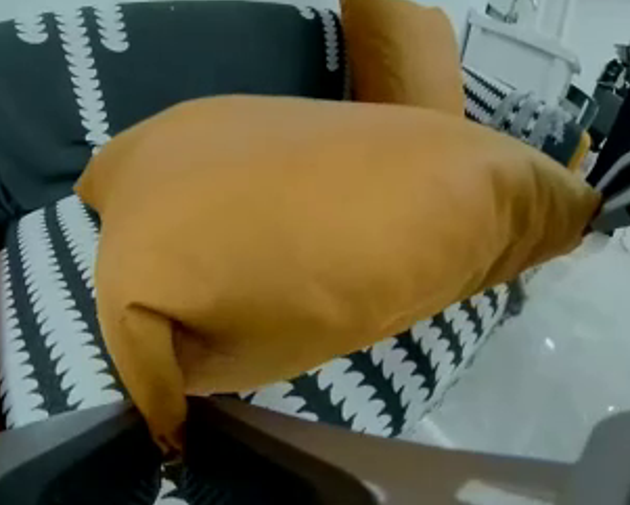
What's the distance to the surface at (212, 36) from the camera position, in mm?
About 460 mm.

Please verify whether the lens is less than 200 mm from the surface at (24, 57).
No.

Does the surface at (369, 15) or the surface at (237, 80) sit farther from the camera?
The surface at (369, 15).

From where the camera is, is the surface at (36, 26) the more distant one compared to the surface at (365, 51)?
No.

Length of the straight line joining the surface at (212, 36) and the surface at (36, 26), in mm?
About 286 mm.

Find the depth of the surface at (277, 72). Use mm.
About 584 mm.

What is the distance between the surface at (365, 51) and the surface at (237, 80), measured point to point, in mm?
About 304 mm.

Distance, the surface at (277, 72) to the surface at (24, 57), in mm?
About 454 mm.

